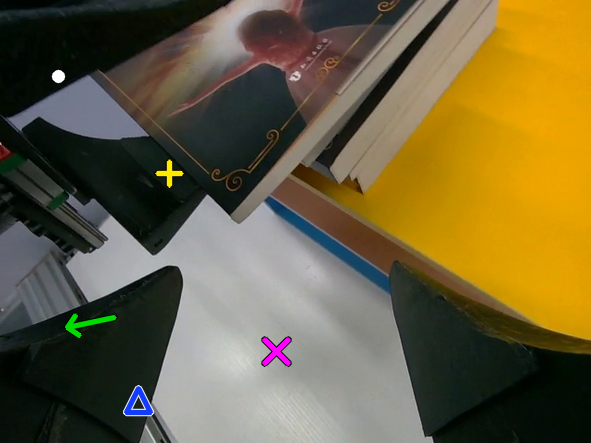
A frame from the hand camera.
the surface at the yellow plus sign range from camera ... 18.5 centimetres.
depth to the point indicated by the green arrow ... 8.3 centimetres.
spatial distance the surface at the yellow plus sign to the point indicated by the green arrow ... 11.4 centimetres.
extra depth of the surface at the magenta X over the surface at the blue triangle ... 37.2 centimetres.
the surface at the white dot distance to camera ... 9.5 centimetres.
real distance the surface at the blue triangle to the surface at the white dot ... 9.4 centimetres.
